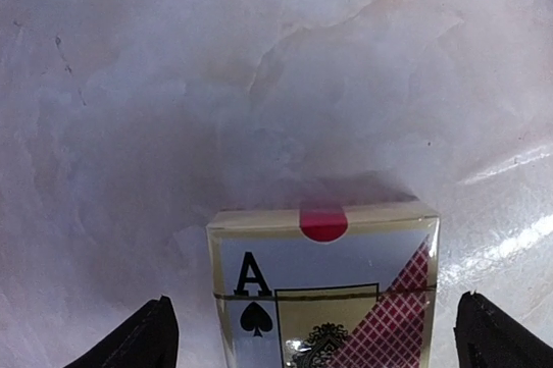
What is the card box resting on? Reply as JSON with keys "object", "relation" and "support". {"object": "card box", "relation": "on", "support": "pale marbled surface"}
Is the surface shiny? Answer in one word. Yes
State the up/down offset of the red card deck at [324, 300] from the gripper's pointing line in the tool frame. I need it in centimeters. Use a full sentence. To line the gripper up with the red card deck at [324, 300] in its own frame, it must move 0.6 centimeters up.
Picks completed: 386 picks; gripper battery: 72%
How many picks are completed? 386 picks
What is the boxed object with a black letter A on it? It is a boxed deck of playing cards.
